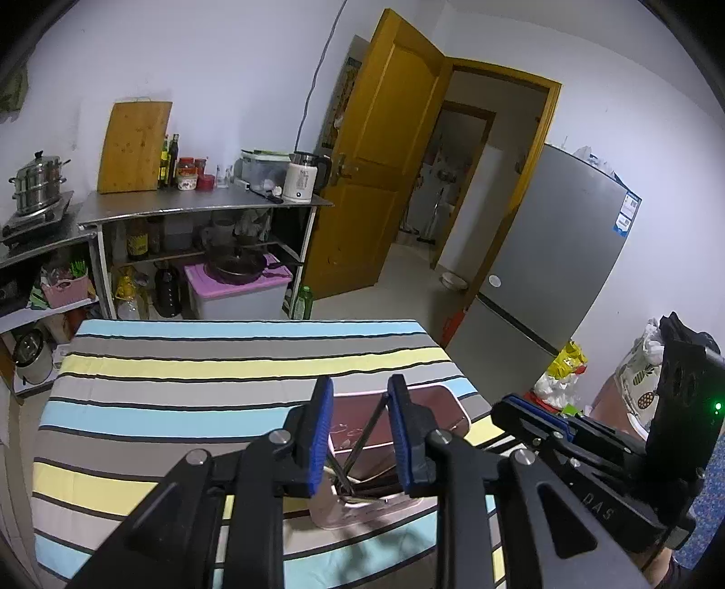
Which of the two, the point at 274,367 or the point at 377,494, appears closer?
the point at 377,494

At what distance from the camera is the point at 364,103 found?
120.3 cm

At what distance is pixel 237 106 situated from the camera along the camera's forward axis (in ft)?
3.46

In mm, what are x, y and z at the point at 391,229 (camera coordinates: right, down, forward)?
(256, -631, 2093)

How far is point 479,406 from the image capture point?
0.46 meters

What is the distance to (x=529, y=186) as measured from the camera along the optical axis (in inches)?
36.01

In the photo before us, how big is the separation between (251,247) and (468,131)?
292.6 centimetres

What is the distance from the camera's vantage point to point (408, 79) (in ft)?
4.06

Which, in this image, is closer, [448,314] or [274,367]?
[274,367]

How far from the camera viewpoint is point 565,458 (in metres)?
0.10

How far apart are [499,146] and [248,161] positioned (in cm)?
248.3

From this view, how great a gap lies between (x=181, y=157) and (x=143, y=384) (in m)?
1.26

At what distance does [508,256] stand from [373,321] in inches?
30.90

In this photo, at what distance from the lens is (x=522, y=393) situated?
44.57 inches

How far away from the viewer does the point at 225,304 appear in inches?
47.92

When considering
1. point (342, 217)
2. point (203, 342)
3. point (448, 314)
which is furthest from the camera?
point (448, 314)

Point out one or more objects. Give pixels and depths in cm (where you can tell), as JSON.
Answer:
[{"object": "yellow-brown door", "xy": [385, 158], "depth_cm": 157.0}, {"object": "dark chopstick", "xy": [369, 430]}, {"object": "striped tablecloth", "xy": [181, 362], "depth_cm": 36.5}, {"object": "grey fridge", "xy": [557, 253], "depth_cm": 91.0}, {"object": "pink basket", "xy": [461, 410], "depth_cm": 26.6}]

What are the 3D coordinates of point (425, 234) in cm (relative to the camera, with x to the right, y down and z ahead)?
(99.6, -115.0, 399.0)
